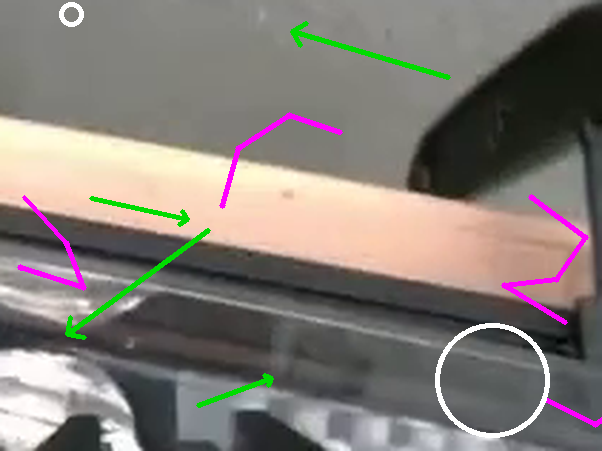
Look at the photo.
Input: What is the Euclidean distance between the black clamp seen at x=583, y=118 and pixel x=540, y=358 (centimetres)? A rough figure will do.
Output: 6
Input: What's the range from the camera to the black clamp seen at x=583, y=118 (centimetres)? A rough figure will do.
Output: 24
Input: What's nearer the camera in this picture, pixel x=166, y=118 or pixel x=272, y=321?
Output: pixel x=272, y=321
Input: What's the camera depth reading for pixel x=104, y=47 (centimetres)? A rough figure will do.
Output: 107
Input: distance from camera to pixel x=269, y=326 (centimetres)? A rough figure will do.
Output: 22
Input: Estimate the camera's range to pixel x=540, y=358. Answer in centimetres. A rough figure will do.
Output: 23
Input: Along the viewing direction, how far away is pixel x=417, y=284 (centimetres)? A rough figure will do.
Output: 23
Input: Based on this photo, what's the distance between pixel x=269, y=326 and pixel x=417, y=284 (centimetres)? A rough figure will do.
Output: 4
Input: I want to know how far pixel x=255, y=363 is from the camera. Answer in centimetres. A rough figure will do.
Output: 23
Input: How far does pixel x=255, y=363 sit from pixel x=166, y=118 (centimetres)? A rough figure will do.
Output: 87
